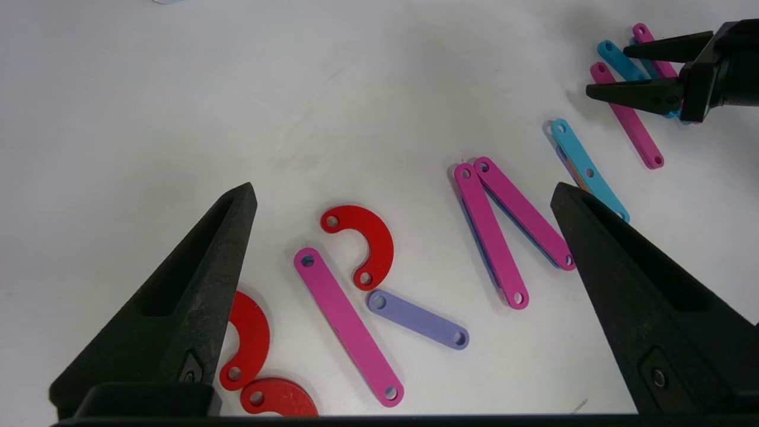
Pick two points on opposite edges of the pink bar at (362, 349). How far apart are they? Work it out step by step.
True span: about 13.0 cm
Opposite edges: (300, 250), (397, 404)
Span in pixels = sqrt((397 - 300)^2 + (404 - 250)^2) = 182 px
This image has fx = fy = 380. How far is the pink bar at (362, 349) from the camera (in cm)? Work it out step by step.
Depth = focal length * true span / span in pixels = 380 * 13.0 / 182 = 27.1 cm
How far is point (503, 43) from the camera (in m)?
0.381
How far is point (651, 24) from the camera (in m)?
0.443
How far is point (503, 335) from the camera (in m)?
0.313
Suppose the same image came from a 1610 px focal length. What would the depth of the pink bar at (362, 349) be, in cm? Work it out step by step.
Depth = focal length * true span / span in pixels = 1610 * 13.0 / 182 = 115.0 cm
